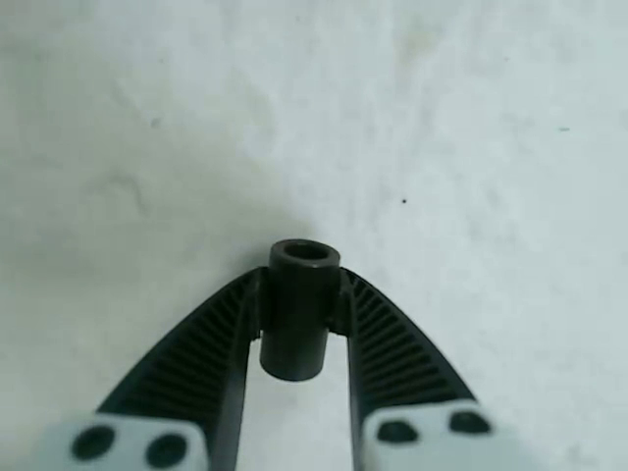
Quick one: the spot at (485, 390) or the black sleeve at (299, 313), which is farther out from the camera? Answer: The spot at (485, 390)
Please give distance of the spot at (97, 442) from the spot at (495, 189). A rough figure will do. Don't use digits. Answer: Twelve centimetres
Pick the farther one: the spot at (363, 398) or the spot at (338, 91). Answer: The spot at (338, 91)
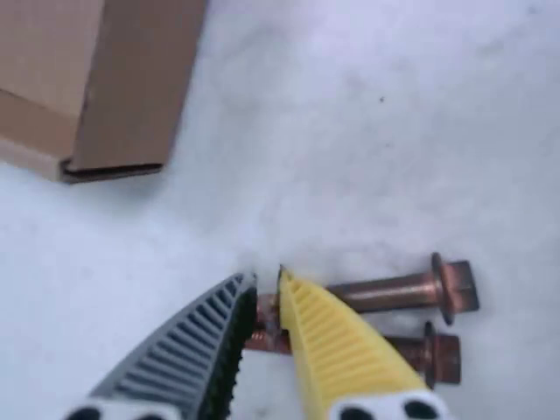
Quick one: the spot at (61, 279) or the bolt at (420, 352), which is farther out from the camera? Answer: The spot at (61, 279)
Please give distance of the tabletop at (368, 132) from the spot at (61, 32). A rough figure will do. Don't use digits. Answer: Eleven centimetres
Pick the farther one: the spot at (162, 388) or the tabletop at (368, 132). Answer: The tabletop at (368, 132)
